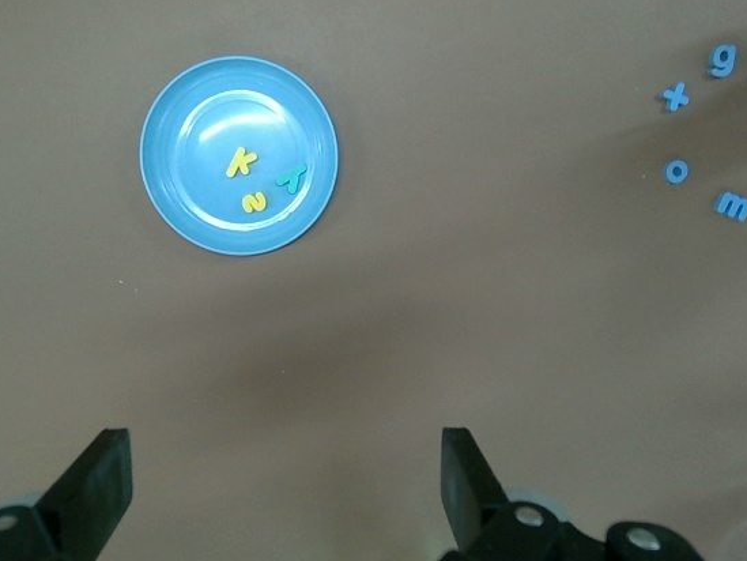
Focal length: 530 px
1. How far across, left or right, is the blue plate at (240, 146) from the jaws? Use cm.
Left by 7.4 cm.
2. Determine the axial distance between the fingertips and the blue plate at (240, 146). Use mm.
390 mm.
